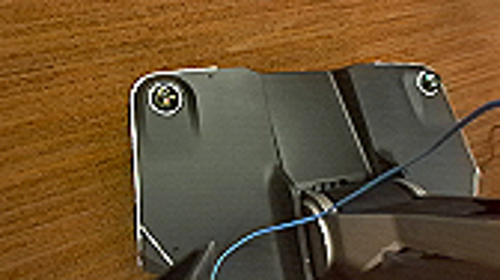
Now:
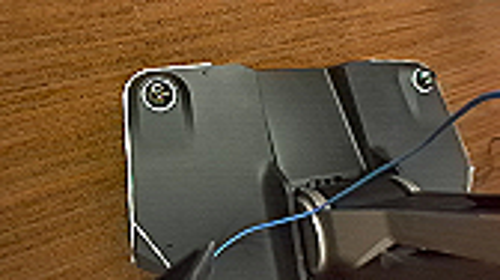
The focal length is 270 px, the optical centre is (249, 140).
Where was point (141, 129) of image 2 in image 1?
[147, 132]
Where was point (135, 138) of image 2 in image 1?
[141, 141]
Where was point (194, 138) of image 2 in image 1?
[201, 141]
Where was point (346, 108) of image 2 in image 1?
[353, 114]
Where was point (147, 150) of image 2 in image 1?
[154, 154]
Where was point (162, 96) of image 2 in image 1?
[168, 99]
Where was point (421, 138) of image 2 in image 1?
[426, 140]
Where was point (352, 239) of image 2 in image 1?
[360, 242]
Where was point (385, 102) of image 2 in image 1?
[390, 104]
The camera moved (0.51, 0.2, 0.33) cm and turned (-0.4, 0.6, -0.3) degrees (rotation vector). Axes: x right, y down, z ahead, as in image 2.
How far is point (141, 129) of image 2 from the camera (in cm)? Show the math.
In image 1: (147, 132)
Lens distortion: small
Corrected for the turn = (147, 132) rotated by (0.4, -0.6, 0.3) degrees = (144, 130)
Shift in x = 144 - 141 = 3 px, too small to triangulate
Depth by eye ≈ 42.0 cm
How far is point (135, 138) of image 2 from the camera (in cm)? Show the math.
In image 1: (141, 141)
Lens distortion: small
Corrected for the turn = (141, 141) rotated by (0.4, -0.6, 0.3) degrees = (138, 139)
Shift in x = 138 - 135 = 3 px, too small to triangulate
Depth by eye ≈ 41.5 cm
